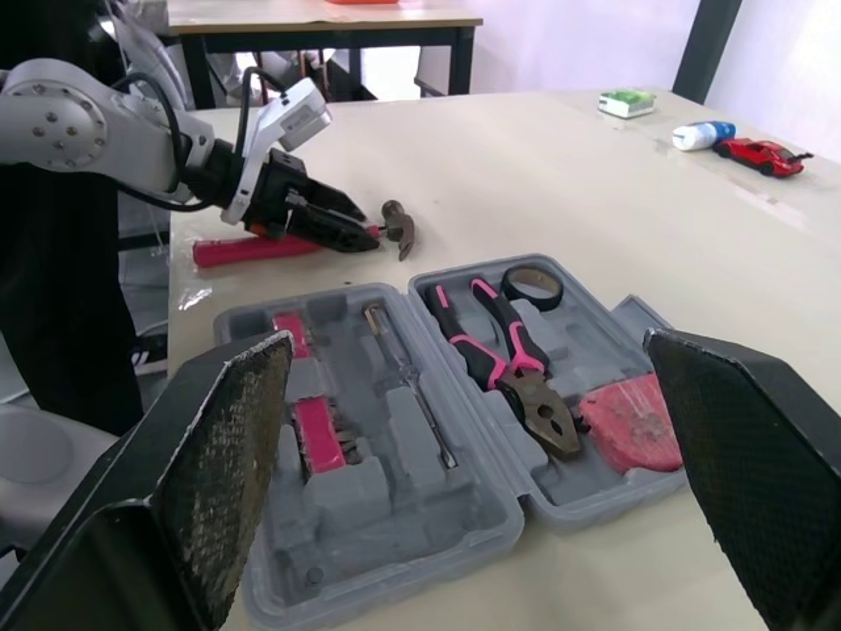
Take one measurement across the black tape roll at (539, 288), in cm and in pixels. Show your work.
Real span ≈ 4.3 cm
Edge pixels: (503, 275), (561, 297)
Span in the image = √((561 − 503)² + (297 − 275)²) = 62 px
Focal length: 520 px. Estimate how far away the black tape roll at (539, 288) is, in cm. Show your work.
Distance = focal length × real span / span in the image = 520 × 4.3 / 62 = 36.1 cm
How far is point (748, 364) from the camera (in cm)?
7.1
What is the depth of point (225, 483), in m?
0.069
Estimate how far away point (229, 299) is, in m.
0.375
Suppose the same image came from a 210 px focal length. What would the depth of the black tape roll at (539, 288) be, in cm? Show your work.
Distance = focal length × real span / span in the image = 210 × 4.3 / 62 = 14.6 cm
